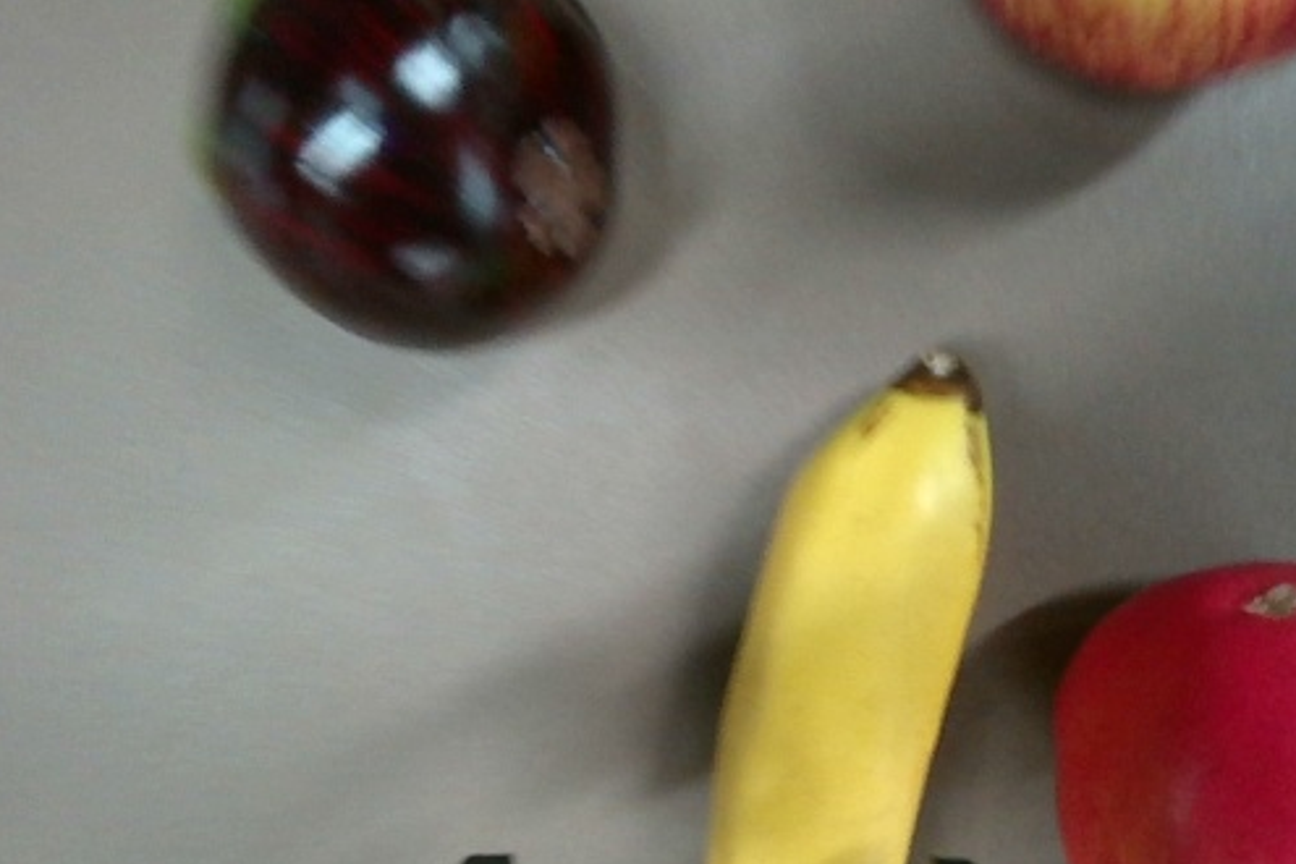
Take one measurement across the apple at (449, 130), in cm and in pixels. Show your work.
Real span ~ 5.5 cm
Endpoints: (208, 130), (613, 130)
Apparent span = 613 - 208 = 405 px
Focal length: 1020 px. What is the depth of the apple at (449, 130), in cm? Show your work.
Depth = focal length * real span / apparent span = 1020 * 5.5 / 405 = 13.9 cm
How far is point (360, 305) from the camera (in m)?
0.146
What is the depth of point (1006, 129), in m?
0.180
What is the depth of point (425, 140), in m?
0.134
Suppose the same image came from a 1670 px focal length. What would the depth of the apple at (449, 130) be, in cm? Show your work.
Depth = focal length * real span / apparent span = 1670 * 5.5 / 405 = 22.7 cm
